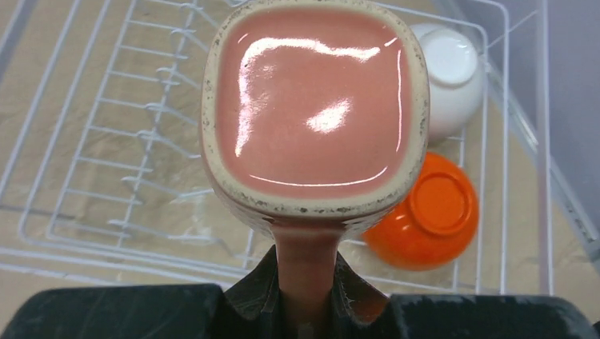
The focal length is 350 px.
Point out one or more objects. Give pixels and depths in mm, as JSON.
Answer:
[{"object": "pink mug", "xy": [319, 98], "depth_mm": 74}, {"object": "upturned orange bowl", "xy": [430, 210], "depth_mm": 265}, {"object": "white bowl", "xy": [450, 74], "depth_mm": 287}, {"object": "dish rack", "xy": [87, 162], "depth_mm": 344}]

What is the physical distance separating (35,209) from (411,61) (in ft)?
1.246

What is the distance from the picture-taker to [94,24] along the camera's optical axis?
38.2cm

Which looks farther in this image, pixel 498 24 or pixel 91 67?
pixel 498 24

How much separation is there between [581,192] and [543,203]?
0.066m

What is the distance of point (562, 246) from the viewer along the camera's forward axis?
1.163 ft

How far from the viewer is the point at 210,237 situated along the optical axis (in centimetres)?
33.3

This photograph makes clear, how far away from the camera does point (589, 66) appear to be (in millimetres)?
333

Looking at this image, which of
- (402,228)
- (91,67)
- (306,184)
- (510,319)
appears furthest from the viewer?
(91,67)

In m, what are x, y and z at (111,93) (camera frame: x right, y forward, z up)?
(-0.195, 0.363, 0.078)

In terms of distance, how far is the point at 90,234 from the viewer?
12.95 inches

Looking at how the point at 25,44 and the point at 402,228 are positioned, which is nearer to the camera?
the point at 402,228

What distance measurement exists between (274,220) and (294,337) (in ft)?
0.135

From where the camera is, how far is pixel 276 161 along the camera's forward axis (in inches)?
2.85

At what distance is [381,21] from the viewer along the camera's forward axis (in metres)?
0.076

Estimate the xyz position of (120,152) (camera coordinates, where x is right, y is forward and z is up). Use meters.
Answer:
(-0.178, 0.348, 0.017)

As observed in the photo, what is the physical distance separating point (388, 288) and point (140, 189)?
258 mm

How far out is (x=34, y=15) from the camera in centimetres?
37.9
